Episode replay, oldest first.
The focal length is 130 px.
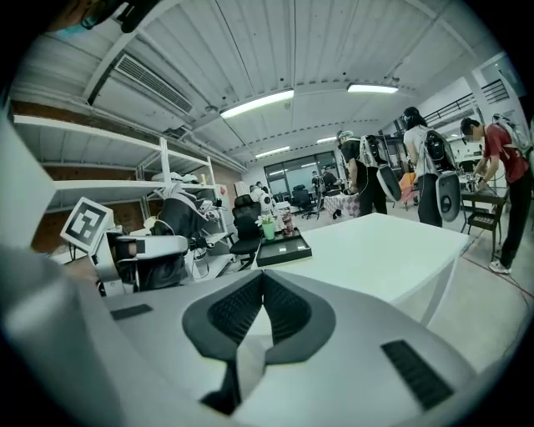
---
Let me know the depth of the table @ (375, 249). 0.36 m
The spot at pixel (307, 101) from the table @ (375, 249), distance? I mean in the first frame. 3.15 m
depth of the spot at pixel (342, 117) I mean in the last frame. 2.97 m
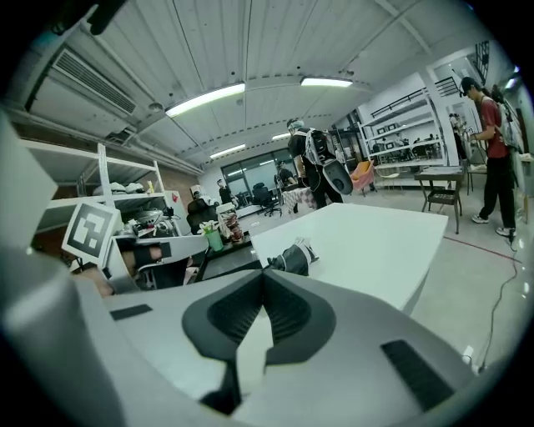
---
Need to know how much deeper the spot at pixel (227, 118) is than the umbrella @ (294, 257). 2.34 m
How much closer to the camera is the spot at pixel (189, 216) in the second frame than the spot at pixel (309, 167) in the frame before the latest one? 2.81 m
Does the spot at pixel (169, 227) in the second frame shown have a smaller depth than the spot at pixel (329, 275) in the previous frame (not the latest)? No
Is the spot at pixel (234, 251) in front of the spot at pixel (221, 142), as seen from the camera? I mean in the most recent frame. Yes
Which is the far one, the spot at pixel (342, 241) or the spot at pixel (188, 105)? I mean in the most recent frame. The spot at pixel (188, 105)
